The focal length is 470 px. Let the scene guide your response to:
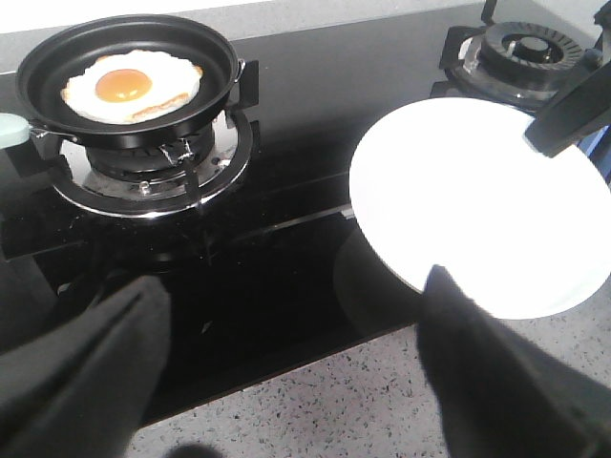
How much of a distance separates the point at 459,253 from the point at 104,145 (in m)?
0.25

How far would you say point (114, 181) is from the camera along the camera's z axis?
0.38 meters

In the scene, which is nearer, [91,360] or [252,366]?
[91,360]

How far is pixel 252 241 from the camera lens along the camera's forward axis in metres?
0.36

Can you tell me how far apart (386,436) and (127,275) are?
0.665 ft

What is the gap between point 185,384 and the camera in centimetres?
28.5

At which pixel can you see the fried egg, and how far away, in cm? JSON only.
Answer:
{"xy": [132, 87], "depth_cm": 36.4}

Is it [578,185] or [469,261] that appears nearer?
[469,261]

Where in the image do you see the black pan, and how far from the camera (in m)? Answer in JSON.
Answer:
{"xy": [38, 57], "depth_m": 0.372}

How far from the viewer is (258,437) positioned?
0.27 m

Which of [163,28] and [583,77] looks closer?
[583,77]

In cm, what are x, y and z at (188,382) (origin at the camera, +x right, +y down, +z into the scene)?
(-7.1, 10.6, 28.6)

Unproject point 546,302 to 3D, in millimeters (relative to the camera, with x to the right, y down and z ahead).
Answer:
(149, 59, 294)

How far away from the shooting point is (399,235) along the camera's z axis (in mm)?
318

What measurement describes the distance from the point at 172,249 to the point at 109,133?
0.10 metres

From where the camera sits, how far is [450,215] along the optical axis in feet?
1.07

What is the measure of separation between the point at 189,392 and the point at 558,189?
0.28 metres

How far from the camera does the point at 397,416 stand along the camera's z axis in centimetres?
28.2

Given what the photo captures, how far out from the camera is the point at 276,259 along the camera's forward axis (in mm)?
350
